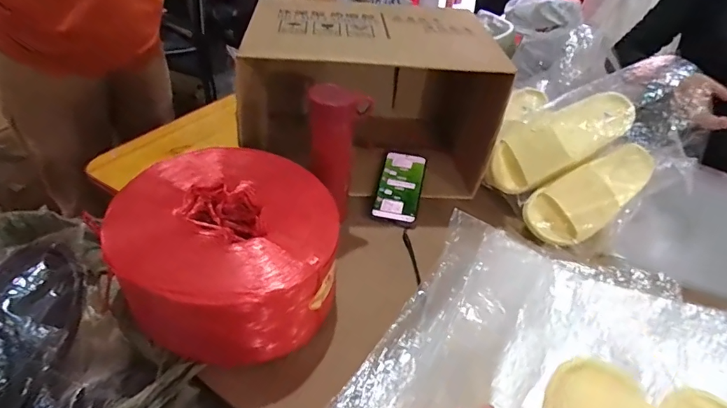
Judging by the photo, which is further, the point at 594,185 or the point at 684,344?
the point at 594,185

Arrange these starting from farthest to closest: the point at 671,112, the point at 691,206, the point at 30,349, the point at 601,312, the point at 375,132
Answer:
the point at 375,132, the point at 691,206, the point at 671,112, the point at 601,312, the point at 30,349

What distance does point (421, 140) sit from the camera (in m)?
1.111

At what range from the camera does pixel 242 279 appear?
1.607ft

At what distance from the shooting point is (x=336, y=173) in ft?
2.147

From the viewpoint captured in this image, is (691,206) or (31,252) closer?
(31,252)

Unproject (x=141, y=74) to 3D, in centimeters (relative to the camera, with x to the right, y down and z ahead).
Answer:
(-52.6, -30.8, 105.8)

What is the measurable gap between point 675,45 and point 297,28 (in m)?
0.995

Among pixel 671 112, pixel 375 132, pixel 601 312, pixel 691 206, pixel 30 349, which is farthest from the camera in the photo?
pixel 375 132

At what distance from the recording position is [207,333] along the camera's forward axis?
63.3 centimetres

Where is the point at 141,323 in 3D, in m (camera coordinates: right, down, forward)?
(-0.278, 0.150, 0.562)

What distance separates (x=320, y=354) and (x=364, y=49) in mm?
429

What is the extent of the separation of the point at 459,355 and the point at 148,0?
92.5 cm

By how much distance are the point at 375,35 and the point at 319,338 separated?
0.467m

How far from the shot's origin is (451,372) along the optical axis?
49.0 centimetres

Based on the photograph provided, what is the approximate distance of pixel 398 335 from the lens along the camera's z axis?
55.7 centimetres

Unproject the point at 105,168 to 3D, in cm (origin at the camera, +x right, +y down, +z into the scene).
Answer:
(-49.2, -6.9, 85.6)

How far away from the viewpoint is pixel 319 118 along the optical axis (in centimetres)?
60.1

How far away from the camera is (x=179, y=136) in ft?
3.099

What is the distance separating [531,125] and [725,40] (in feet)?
2.394

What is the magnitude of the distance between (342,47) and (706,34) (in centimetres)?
99.4

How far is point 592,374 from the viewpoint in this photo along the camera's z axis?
0.420 metres

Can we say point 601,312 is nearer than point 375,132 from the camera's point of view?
Yes
